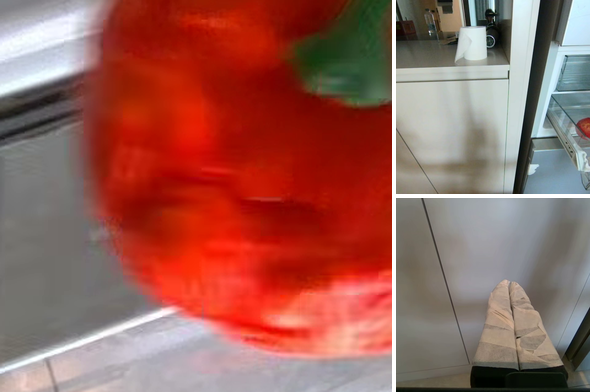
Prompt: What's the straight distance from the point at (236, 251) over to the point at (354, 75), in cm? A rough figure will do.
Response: 3 centimetres.

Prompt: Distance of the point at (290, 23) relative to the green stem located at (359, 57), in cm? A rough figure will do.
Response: 1 centimetre.

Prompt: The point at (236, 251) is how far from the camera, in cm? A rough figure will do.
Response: 11 centimetres.

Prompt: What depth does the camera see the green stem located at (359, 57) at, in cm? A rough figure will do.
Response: 10 centimetres.

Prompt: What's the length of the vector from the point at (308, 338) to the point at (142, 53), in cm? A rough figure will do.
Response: 4 centimetres.

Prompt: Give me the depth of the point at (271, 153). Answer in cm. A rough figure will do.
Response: 10 centimetres.

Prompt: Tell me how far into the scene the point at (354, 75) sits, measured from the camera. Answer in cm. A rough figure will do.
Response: 10 centimetres.

